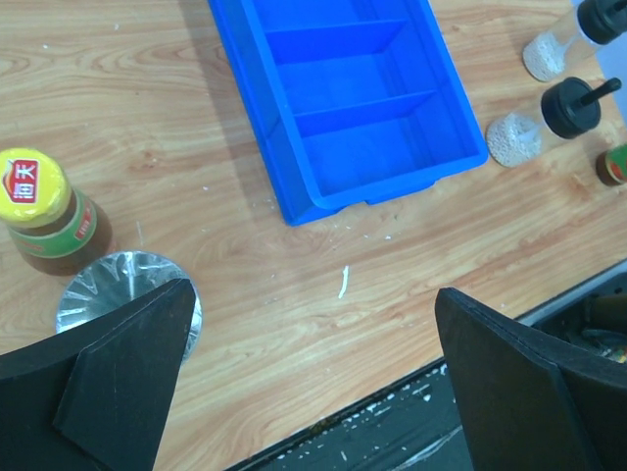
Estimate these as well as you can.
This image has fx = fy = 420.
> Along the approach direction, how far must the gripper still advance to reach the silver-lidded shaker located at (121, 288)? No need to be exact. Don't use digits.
Three centimetres
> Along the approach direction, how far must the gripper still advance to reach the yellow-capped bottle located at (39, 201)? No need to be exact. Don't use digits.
Four centimetres
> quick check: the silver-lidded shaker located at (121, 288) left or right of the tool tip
Left
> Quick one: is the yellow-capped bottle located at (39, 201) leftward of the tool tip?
Yes
